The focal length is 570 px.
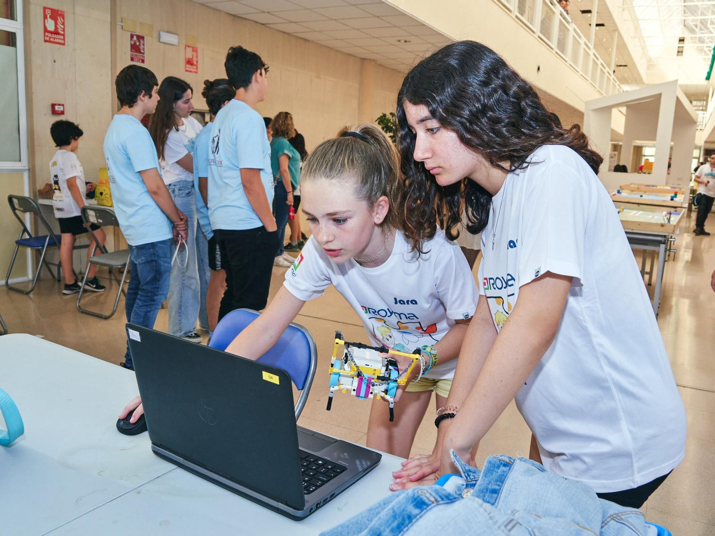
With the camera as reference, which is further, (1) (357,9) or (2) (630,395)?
(1) (357,9)

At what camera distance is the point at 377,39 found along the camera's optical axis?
7.70 meters

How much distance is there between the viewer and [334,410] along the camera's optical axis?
2.93m

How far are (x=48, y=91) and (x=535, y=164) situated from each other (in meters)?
5.40

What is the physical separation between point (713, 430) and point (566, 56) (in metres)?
11.6

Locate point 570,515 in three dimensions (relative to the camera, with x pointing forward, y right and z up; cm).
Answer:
(63, 24, -28)

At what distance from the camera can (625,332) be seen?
94cm

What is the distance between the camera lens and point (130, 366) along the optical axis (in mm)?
3059

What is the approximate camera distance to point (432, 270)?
1.34 meters

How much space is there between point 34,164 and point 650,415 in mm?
5601

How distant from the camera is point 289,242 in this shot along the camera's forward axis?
7.81 metres

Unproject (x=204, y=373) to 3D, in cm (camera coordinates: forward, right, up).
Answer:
(97, -26, -18)

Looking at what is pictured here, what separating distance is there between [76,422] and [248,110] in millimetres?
2135

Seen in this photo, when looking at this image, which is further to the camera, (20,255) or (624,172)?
(624,172)

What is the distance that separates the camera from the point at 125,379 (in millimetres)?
1523

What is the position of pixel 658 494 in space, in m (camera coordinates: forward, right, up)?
(2.26, 1.21, -0.91)

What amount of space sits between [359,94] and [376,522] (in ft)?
31.0

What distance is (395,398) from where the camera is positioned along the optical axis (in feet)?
3.71

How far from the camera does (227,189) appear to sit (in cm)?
320

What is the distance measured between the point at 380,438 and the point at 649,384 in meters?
0.84

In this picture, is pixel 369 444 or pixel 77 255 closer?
pixel 369 444

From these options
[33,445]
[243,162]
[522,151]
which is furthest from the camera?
[243,162]

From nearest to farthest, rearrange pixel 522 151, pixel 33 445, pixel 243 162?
1. pixel 522 151
2. pixel 33 445
3. pixel 243 162
